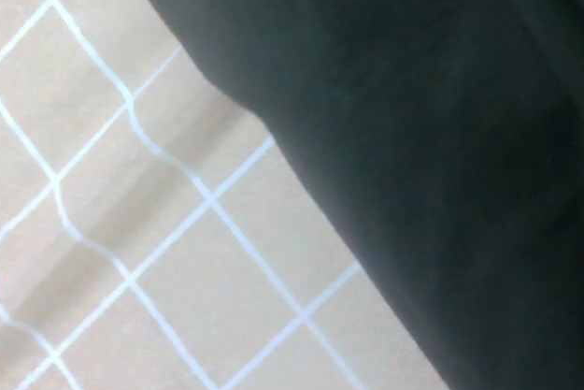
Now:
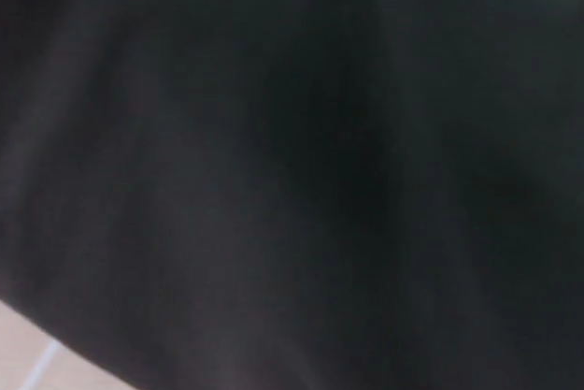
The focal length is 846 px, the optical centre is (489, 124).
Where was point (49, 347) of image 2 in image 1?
out of view
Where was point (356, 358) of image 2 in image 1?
out of view
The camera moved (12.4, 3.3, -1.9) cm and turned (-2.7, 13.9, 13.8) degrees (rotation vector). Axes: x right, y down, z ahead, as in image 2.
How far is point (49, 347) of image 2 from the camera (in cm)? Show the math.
In image 1: out of view, so can't triangulate
Depth by eye: about 26.5 cm
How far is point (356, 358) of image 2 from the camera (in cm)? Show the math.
In image 1: out of view, so can't triangulate
Depth by eye: about 26.2 cm
